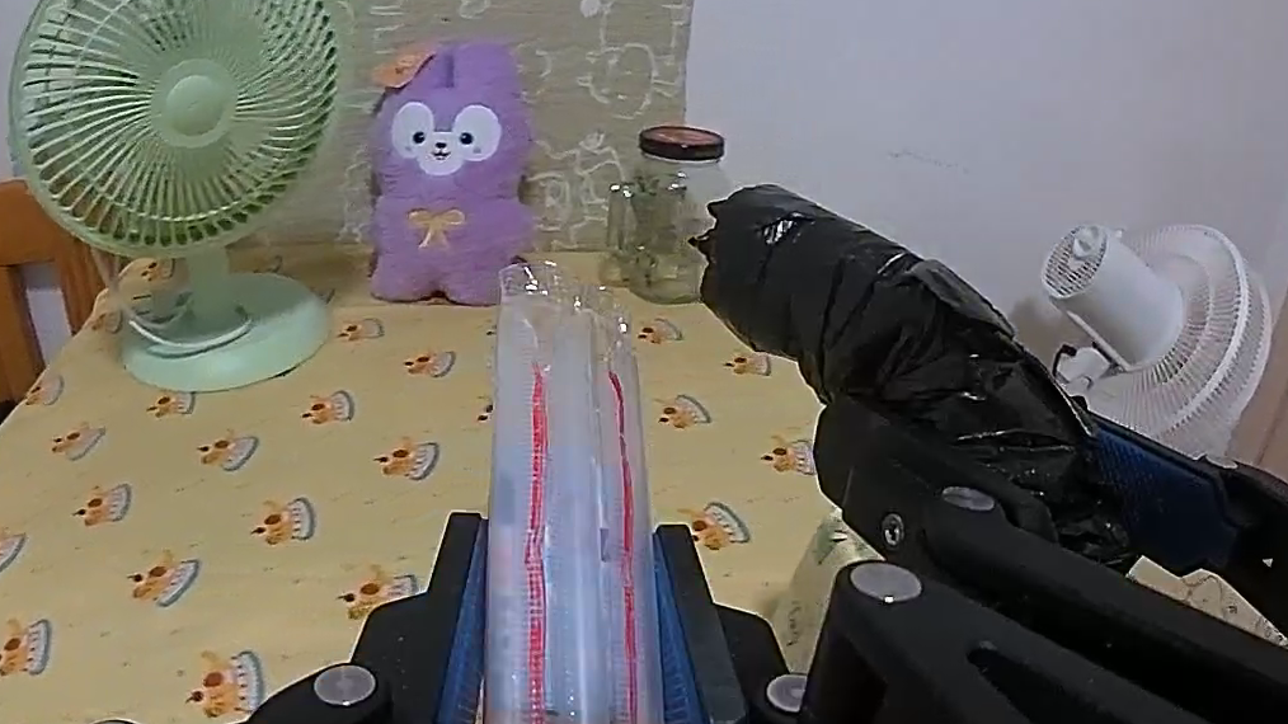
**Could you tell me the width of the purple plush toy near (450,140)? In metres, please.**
Probably around 0.125 metres.

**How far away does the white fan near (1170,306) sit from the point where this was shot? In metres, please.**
0.642 metres, roughly.

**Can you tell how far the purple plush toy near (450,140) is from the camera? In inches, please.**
Its depth is about 24.4 inches.

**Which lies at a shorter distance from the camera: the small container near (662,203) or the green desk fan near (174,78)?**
The green desk fan is closer.

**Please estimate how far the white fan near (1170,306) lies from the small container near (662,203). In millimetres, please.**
I'd say 563 millimetres.

